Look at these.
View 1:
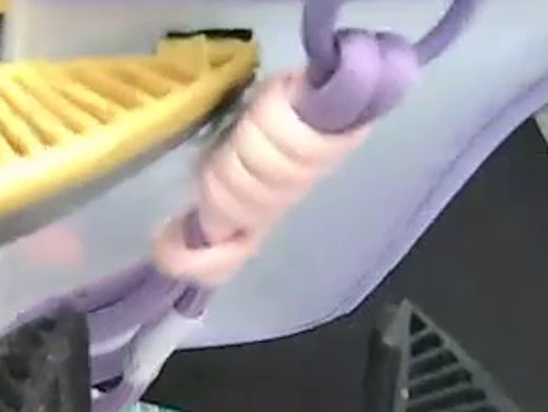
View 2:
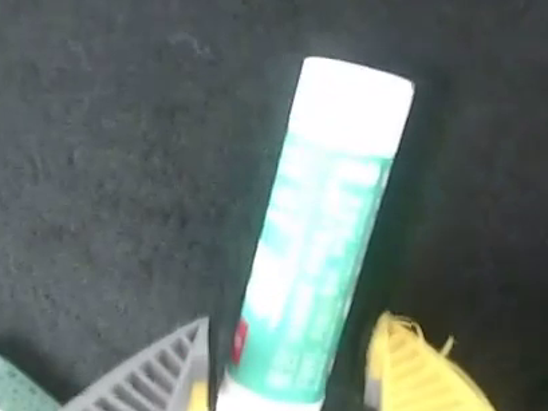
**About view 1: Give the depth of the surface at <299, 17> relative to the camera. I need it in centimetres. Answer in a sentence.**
Relative to the camera, the surface at <299, 17> sits at a depth of 13.2 cm.

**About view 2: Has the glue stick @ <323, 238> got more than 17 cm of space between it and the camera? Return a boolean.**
False

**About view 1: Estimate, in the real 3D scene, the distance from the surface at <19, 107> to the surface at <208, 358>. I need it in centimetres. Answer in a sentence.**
Going straight from the surface at <19, 107> to the surface at <208, 358> covers 28.1 cm.

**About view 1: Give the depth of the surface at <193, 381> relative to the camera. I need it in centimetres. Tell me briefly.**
The surface at <193, 381> is at a depth of 38.0 cm.

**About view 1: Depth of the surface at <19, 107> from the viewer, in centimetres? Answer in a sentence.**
From where the picture was taken, the surface at <19, 107> is about 11.9 cm away.

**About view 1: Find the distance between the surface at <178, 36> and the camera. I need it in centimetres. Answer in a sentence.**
Relative to the camera, the surface at <178, 36> sits at a depth of 12.8 cm.

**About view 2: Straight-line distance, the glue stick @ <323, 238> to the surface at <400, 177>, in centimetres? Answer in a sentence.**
The distance of the glue stick @ <323, 238> from the surface at <400, 177> is about 2.4 cm.

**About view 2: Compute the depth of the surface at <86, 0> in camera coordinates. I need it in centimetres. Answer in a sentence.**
By my estimate, the surface at <86, 0> is 14.3 cm from the camera.

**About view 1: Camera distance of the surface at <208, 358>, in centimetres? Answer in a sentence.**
By my estimate, the surface at <208, 358> is 38.7 cm from the camera.

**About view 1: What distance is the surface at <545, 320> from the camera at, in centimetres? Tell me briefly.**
The surface at <545, 320> sits 50.4 cm from the camera.

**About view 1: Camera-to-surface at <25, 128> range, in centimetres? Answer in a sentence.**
From where the picture was taken, the surface at <25, 128> is about 11.7 cm away.

